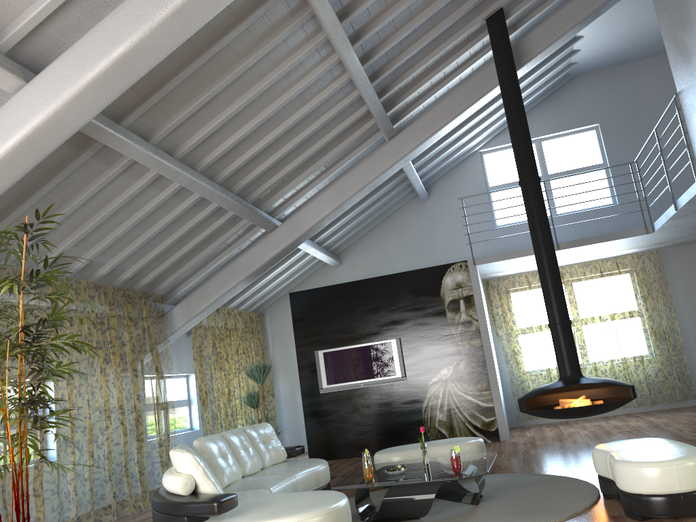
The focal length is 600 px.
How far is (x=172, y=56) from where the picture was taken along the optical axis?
15.9 feet

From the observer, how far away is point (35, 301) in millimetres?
9493

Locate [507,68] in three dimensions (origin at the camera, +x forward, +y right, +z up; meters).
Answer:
(7.01, 1.85, 2.24)

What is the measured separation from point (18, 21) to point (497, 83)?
554 cm

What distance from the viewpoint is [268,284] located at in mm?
10472

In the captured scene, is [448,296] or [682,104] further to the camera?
[448,296]

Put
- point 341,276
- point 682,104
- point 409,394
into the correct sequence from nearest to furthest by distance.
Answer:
point 682,104, point 409,394, point 341,276

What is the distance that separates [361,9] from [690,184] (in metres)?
7.00

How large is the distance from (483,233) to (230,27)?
675 centimetres

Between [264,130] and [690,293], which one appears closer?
[264,130]

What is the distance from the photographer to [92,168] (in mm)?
5396

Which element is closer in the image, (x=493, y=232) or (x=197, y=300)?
(x=197, y=300)

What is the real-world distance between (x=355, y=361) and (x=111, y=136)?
5.34 meters

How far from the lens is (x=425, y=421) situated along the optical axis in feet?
28.6

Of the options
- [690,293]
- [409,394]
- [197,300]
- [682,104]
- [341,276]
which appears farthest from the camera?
[341,276]

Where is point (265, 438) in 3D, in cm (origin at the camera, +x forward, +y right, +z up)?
(593, -81, -174)

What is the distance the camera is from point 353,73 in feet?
19.9

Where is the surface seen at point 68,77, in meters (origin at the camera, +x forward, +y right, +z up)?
(3.82, -1.77, 1.16)

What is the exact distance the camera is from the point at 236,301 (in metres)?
10.2

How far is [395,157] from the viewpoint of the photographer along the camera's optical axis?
7.78 meters

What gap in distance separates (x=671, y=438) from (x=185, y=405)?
7150 millimetres

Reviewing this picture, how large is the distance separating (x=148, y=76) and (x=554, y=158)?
25.5ft

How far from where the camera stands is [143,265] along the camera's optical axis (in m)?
7.28
